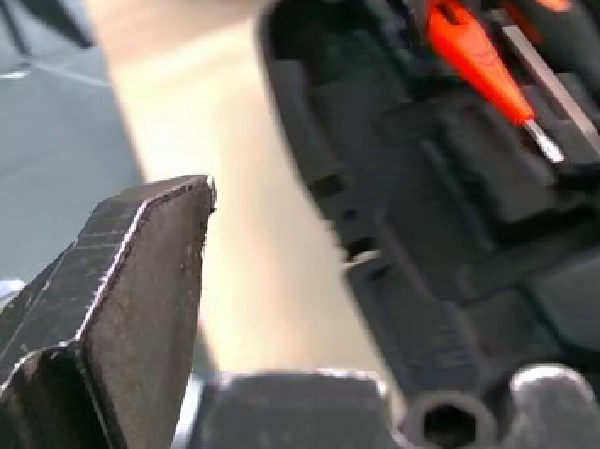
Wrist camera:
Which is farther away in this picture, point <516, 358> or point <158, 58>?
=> point <158, 58>
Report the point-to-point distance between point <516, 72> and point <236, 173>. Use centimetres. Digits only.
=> 11.4
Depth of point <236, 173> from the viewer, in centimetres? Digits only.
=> 26.3
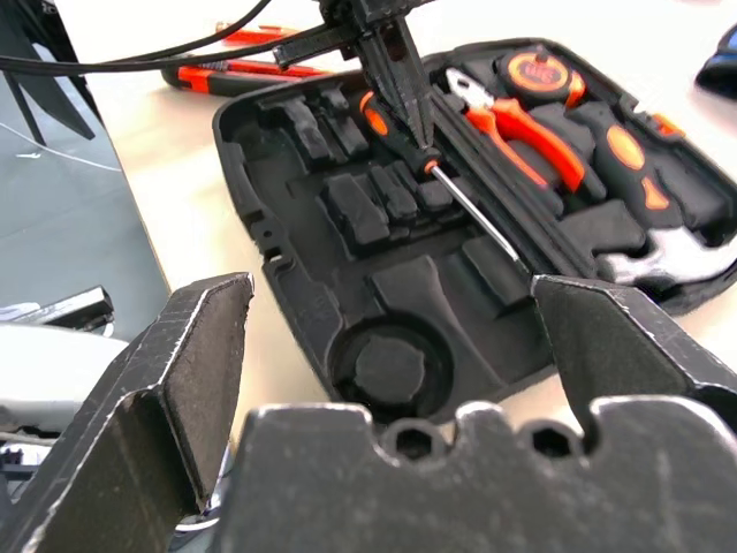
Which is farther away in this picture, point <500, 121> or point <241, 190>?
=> point <500, 121>
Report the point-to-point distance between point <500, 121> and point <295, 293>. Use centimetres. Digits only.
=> 19.1
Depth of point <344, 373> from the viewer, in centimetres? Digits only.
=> 20.9
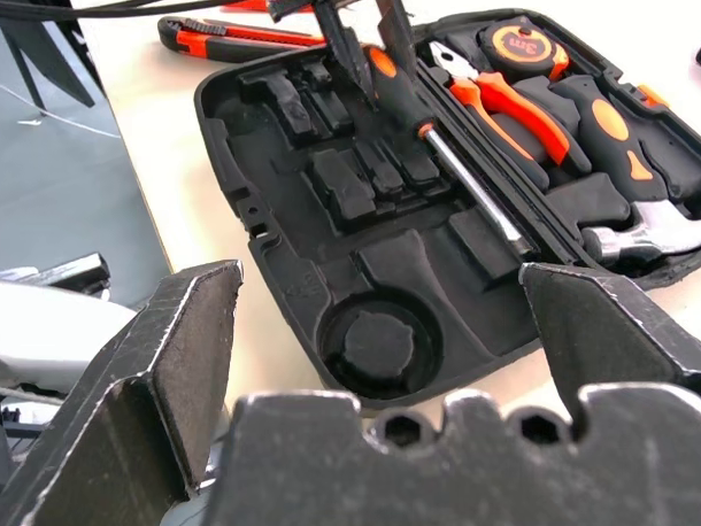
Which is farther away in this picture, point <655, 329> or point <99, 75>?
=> point <99, 75>
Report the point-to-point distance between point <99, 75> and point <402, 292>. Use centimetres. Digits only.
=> 28.8
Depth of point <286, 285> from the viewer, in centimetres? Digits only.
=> 21.8
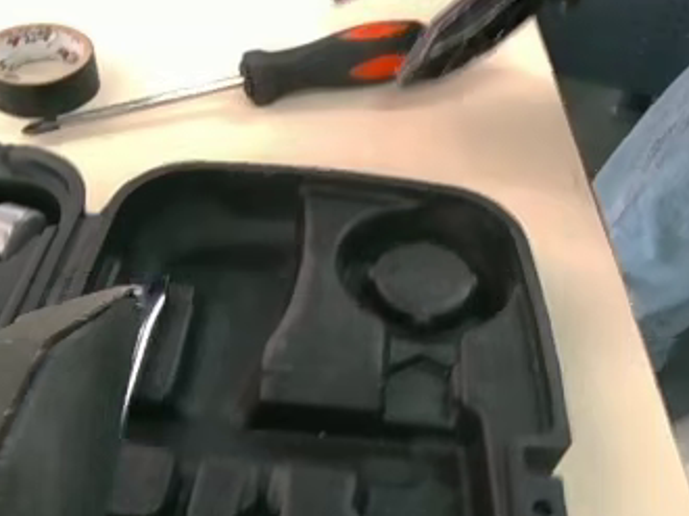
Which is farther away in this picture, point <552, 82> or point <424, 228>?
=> point <552, 82>
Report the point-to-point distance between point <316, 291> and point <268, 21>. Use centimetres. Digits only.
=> 20.1
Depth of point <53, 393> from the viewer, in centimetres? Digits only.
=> 7.5
